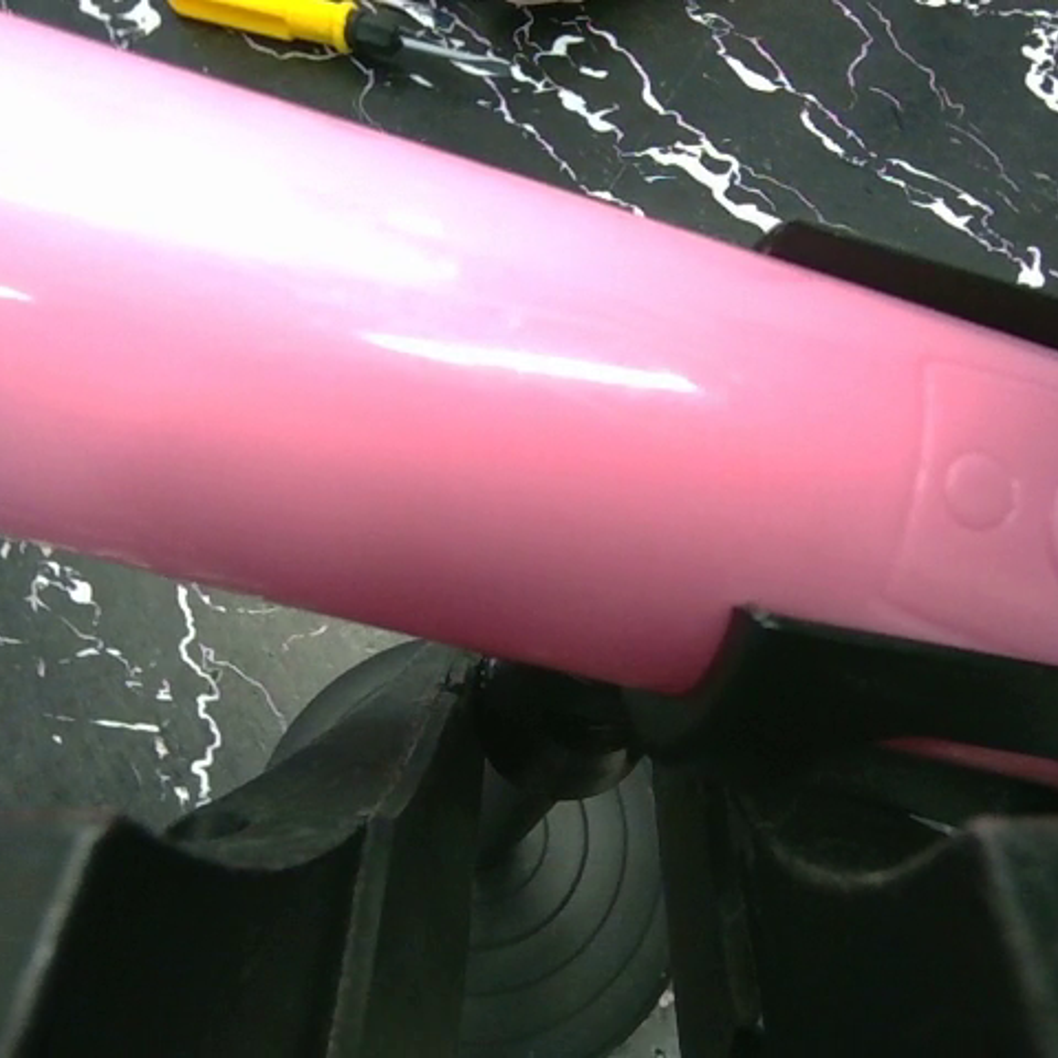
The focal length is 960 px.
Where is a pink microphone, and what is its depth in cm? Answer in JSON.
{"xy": [95, 309], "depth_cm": 6.0}
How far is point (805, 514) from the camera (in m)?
0.064
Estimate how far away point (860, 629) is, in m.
0.065
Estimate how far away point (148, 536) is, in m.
0.065
